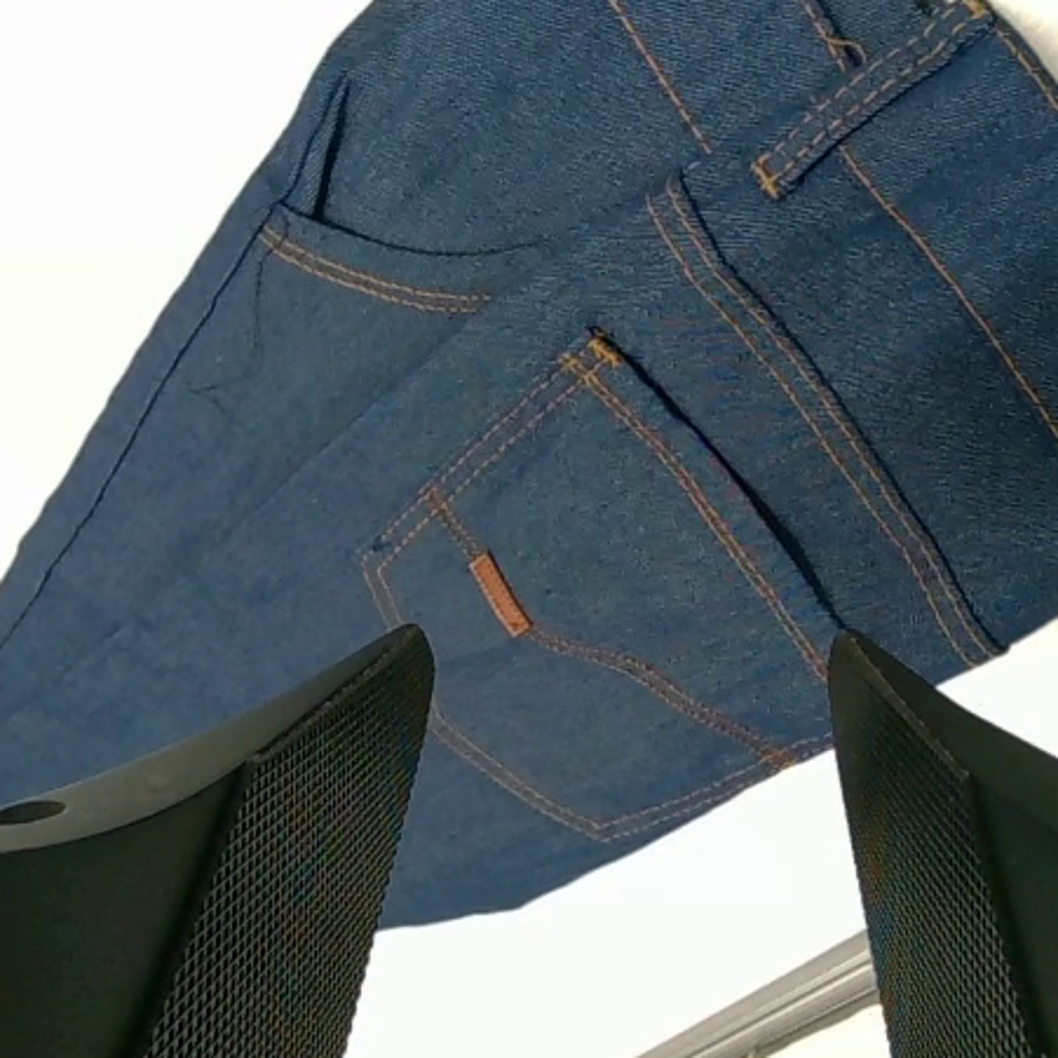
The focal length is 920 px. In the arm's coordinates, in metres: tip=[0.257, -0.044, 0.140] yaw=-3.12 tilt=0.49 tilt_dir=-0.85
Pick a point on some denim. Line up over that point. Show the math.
Denim: at (655, 327)
Going straight down, the gripper lands at: (779, 405)
Gap right in the picture ≈ -0.035 m
Gap up in the picture ≈ 0.017 m
Picture right, in the arm's axes = (cos(yaw), sin(yaw)) = (cos(-3.12), sin(-3.12)) = (-1.000, -0.022)
Picture up, in the arm's axes = (-sin(yaw), cos(yaw)) = (0.022, -1.000)
Move = gap right × picture right + gap up × picture up = -0.035 × (-1.000, -0.022) + 0.017 × (0.022, -1.000) = (0.035, -0.016) m
Target = tip + move = (0.257, -0.044) + (0.035, -0.016) = (0.292, -0.060) m
Distance to move = √(0.035² + (-0.016)²) = 0.038 m
Lined up before the move (within 0.02 m)? 0.038 ≥ 0.02, so no
